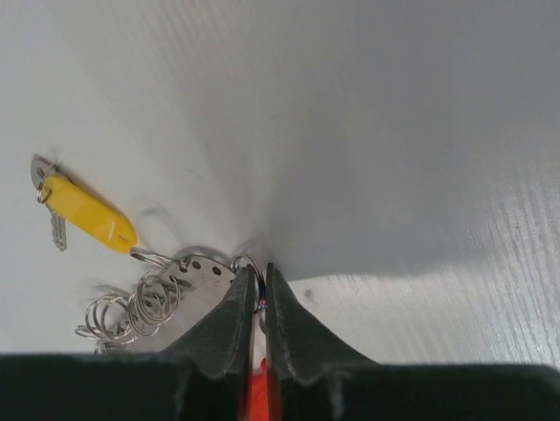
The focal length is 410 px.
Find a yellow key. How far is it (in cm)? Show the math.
Location: (68, 200)
Opposite edges: (42, 184), (135, 244)
Size in the image = √((135 - 42)² + (244 - 184)²) = 111 px
Physical size ≈ 4.8 cm
Depth = focal length · physical size / size in the image = 410 · 4.8 / 111 = 17.7 cm
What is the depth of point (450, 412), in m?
0.03
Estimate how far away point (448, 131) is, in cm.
10.0
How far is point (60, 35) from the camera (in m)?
0.14
